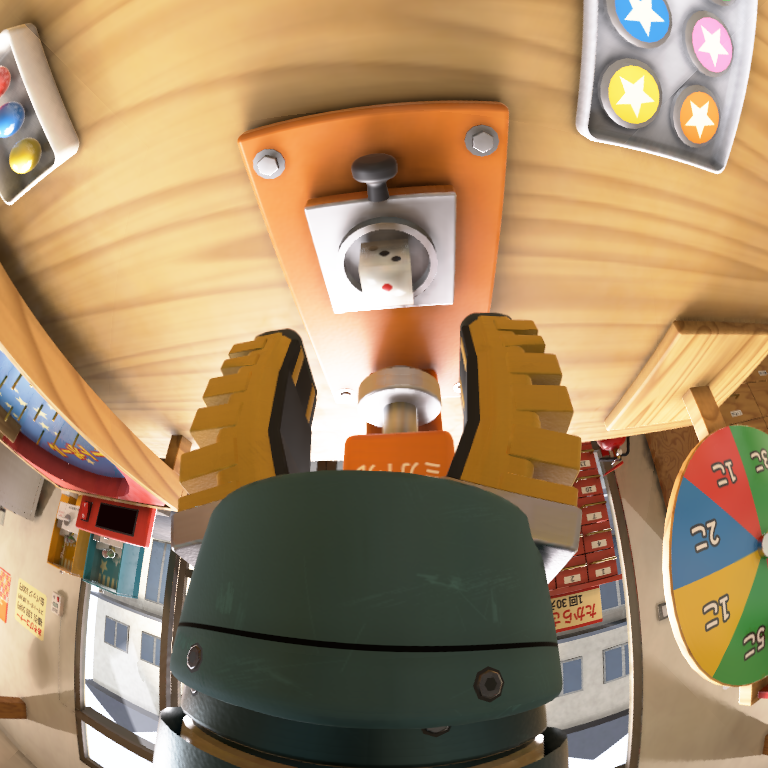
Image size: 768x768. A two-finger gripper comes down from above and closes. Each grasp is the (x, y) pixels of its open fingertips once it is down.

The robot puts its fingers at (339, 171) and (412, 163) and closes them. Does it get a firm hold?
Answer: Yes

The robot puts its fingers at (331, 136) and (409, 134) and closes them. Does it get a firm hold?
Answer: No

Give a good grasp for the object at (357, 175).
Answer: [[337, 166], [412, 158]]

